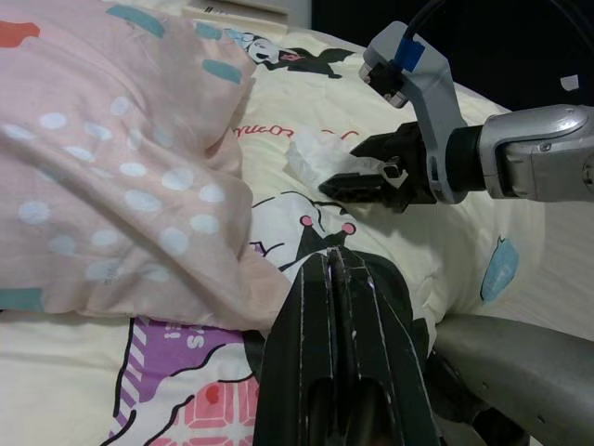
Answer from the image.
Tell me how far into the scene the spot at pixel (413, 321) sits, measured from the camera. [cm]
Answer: ~30.3 cm
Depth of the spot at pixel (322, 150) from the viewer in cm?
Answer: ~38.0 cm
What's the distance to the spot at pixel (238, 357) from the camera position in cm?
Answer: ~21.6 cm
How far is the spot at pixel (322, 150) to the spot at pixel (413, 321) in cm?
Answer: ~18.4 cm
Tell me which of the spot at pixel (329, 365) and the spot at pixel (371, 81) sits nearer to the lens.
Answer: The spot at pixel (329, 365)
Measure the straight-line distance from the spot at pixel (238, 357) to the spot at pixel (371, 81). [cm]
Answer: ~19.2 cm
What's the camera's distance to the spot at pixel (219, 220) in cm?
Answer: ~19.9 cm
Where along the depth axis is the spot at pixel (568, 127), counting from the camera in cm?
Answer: ~22.7 cm
